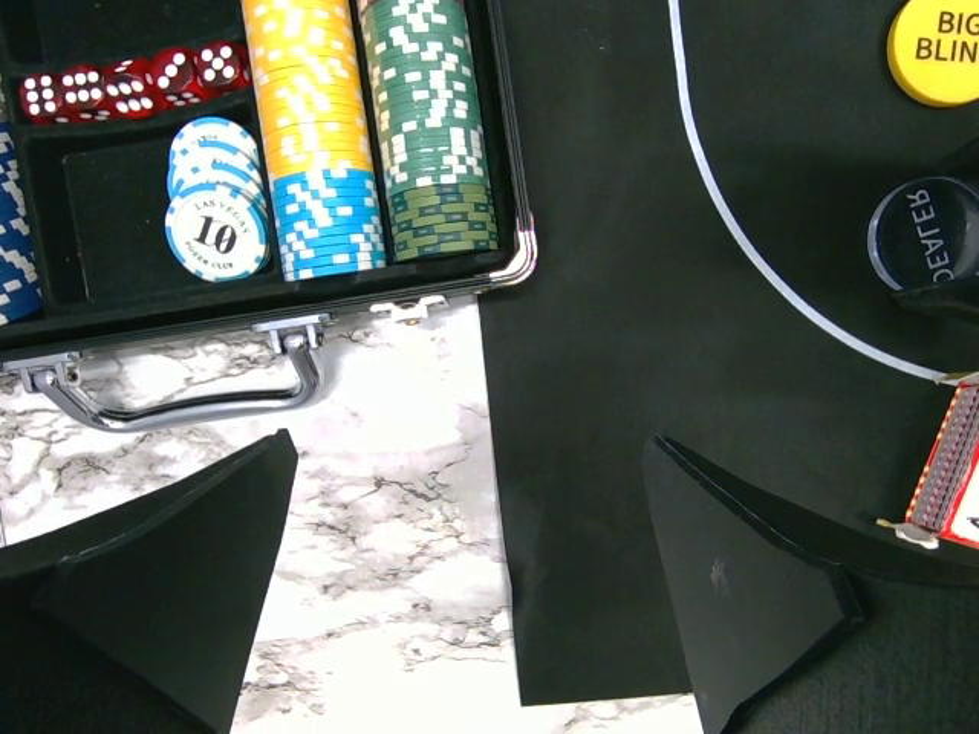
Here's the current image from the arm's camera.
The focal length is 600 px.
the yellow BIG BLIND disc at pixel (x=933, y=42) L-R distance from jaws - 7.3 inches to the right.
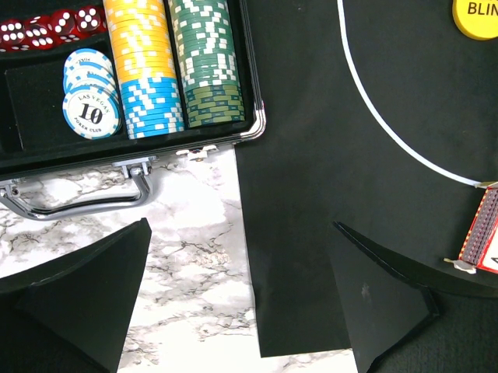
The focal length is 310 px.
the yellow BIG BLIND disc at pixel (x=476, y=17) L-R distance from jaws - 7.0 inches to the right.
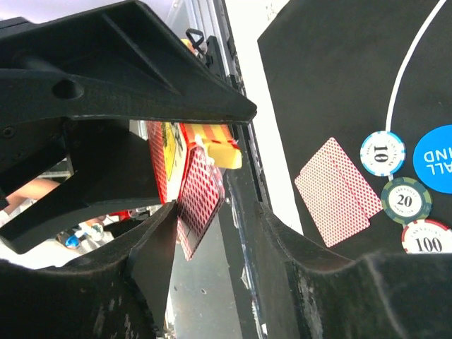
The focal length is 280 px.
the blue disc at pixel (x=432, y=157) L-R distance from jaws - 6.4 inches to the right.
